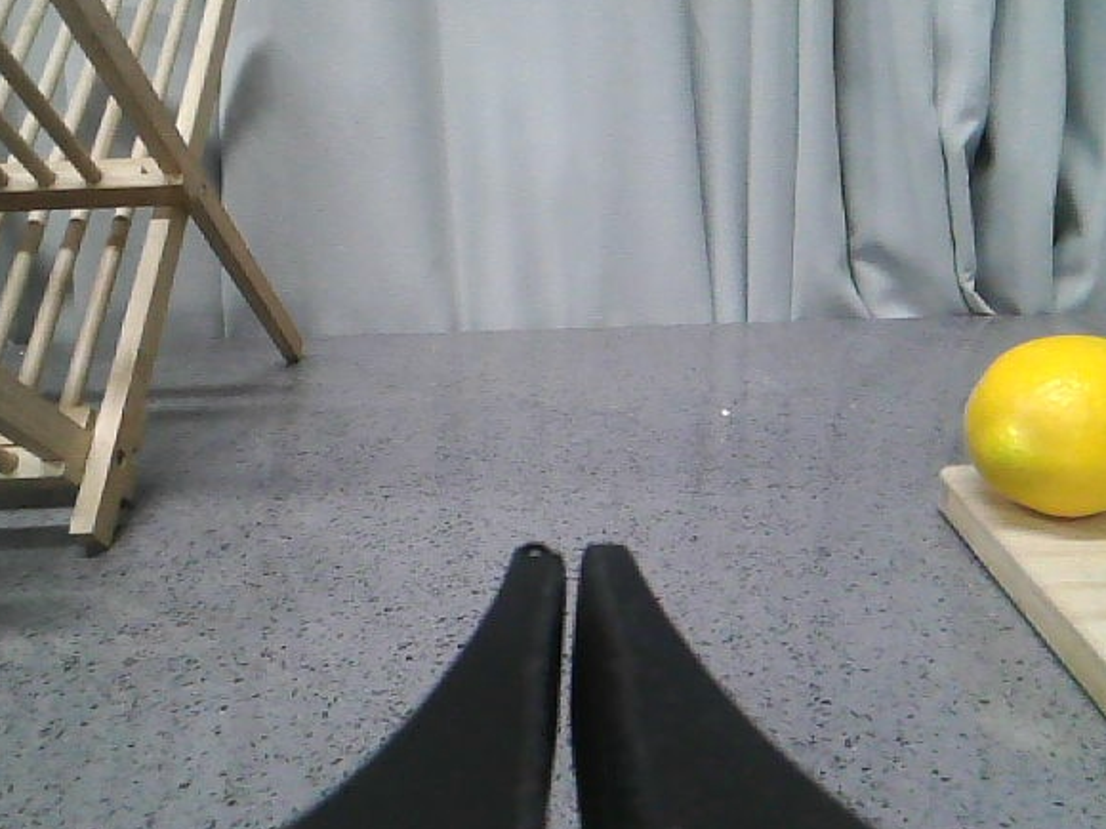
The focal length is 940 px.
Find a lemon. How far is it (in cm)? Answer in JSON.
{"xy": [1074, 416], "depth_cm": 31.8}
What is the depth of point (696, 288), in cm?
71.2
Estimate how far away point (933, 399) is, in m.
0.531
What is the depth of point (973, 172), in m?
0.676
